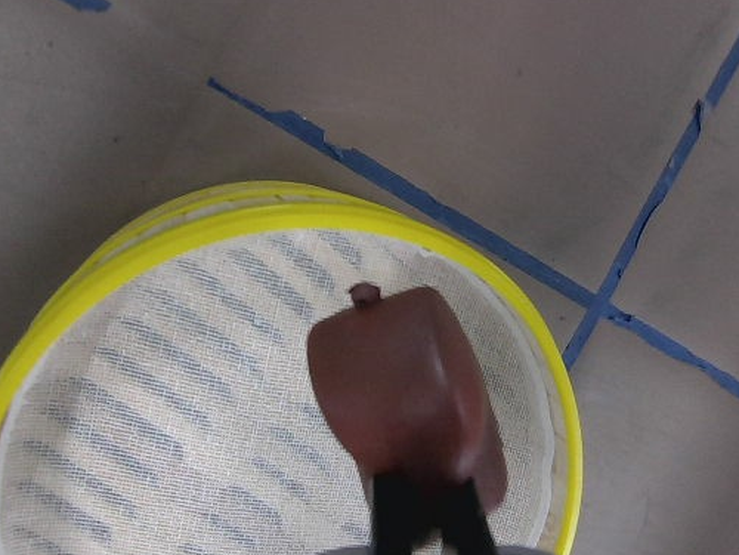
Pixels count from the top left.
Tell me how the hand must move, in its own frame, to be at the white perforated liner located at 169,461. left by 8.9 cm / down by 2.3 cm / forward by 9.6 cm
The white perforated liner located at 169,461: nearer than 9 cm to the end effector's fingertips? no
